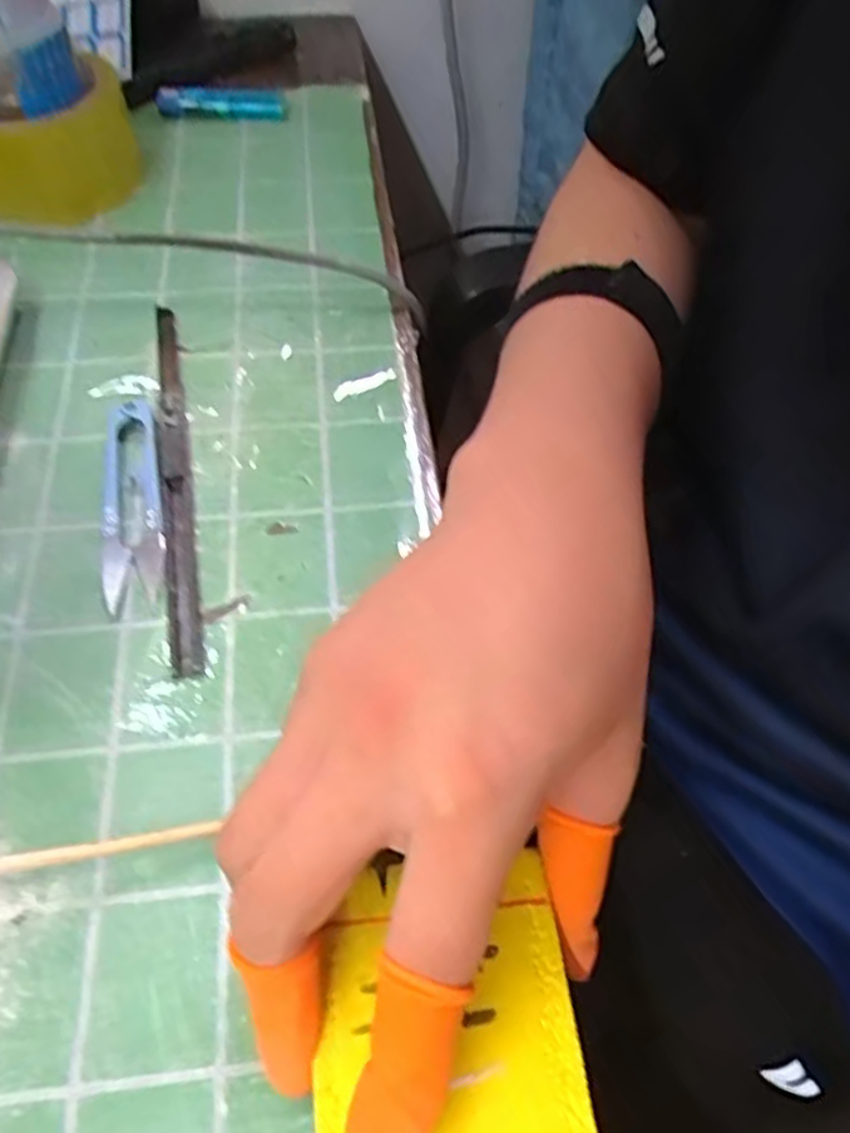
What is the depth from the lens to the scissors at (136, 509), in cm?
31.0
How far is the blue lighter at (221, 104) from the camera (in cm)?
47.9
